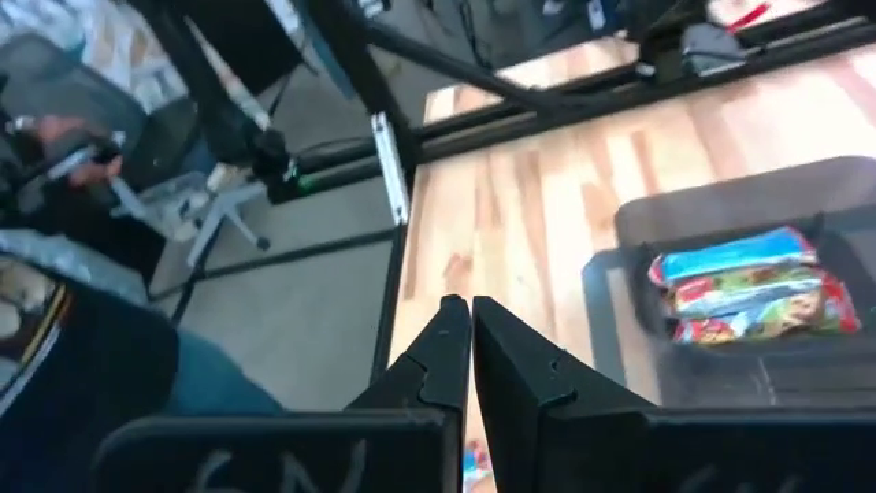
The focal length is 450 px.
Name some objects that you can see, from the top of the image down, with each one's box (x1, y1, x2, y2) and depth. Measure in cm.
black metal frame: [177, 0, 876, 378], 52.0 cm
colorful snack package: [649, 227, 817, 288], 38.3 cm
colorful snack package: [668, 266, 823, 319], 37.5 cm
colorful snack package: [673, 273, 861, 345], 33.9 cm

